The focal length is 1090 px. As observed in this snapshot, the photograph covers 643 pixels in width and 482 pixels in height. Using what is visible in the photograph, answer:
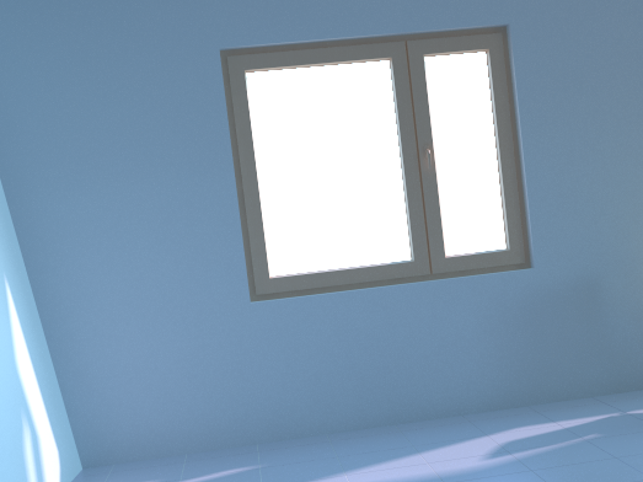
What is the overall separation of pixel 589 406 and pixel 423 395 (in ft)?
2.78

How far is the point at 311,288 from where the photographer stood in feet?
18.3

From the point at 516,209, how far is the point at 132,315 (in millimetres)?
2029

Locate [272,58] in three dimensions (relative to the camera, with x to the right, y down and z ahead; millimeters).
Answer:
(-241, -910, 5554)

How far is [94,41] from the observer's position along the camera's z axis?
5431 mm

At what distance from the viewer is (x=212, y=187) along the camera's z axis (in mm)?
5476

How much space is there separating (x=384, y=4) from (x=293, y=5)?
46 cm

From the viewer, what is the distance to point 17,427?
439cm

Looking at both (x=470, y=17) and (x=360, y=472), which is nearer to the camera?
(x=360, y=472)

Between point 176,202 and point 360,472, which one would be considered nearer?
point 360,472

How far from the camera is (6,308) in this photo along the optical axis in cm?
477

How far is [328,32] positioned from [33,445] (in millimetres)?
2435

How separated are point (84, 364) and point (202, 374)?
0.57m

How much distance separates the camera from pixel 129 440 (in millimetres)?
5448

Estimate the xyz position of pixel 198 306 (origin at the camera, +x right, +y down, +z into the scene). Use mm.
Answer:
(-606, 329, 5473)

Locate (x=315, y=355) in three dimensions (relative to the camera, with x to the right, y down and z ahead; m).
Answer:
(-0.03, 0.58, 5.52)

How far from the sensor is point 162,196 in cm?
546

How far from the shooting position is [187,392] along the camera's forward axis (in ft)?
17.9

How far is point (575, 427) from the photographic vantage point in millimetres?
4934

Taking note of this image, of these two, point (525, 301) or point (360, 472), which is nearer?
point (360, 472)

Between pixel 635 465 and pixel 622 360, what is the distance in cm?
161
